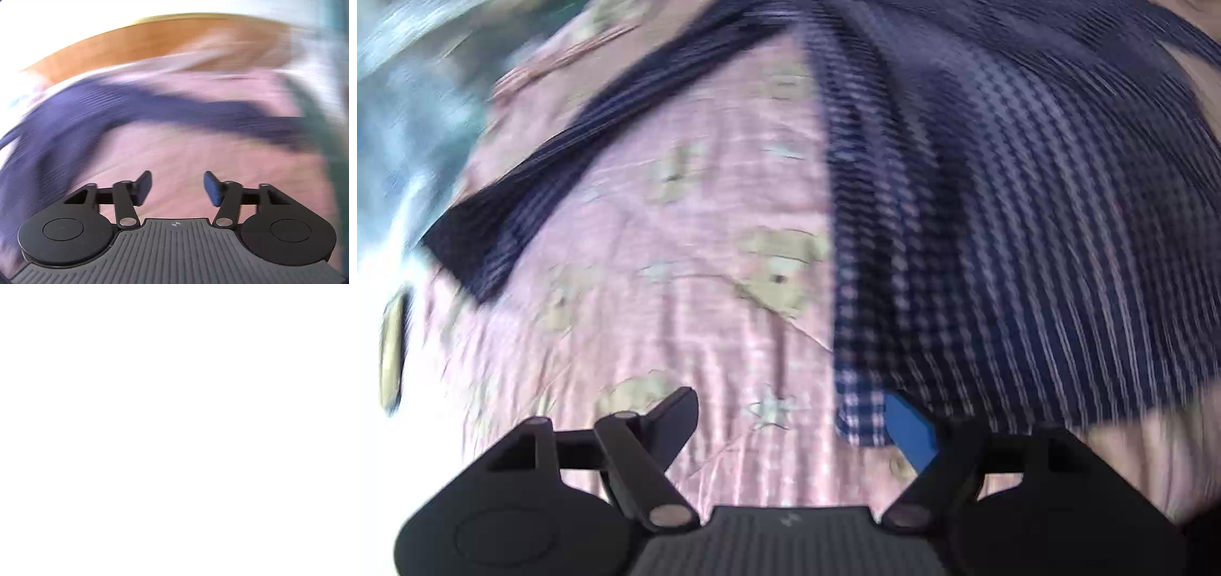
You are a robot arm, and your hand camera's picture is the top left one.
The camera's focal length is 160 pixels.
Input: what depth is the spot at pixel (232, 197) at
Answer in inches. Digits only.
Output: 3.2
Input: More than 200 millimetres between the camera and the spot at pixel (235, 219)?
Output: nope
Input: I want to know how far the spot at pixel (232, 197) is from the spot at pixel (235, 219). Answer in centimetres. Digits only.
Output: 2.1
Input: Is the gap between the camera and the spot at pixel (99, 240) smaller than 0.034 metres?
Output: nope
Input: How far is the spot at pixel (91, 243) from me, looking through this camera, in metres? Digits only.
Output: 0.045
